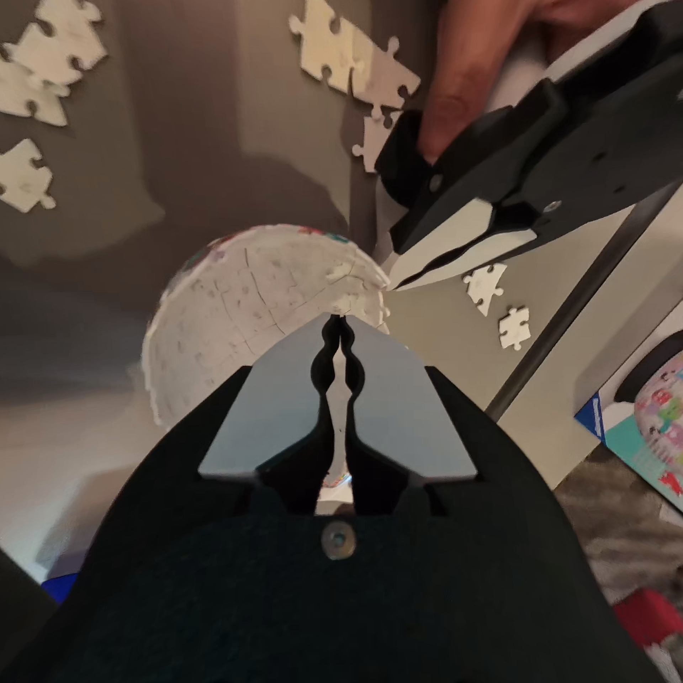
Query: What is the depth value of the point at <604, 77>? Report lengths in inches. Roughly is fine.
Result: The point at <604, 77> sits 3 inches from the camera.
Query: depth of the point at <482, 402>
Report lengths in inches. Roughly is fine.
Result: The distance from the camera to the point at <482, 402> comes out to 11 inches.
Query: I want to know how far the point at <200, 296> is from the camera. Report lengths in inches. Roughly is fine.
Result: The point at <200, 296> has a depth from the camera of 6 inches.
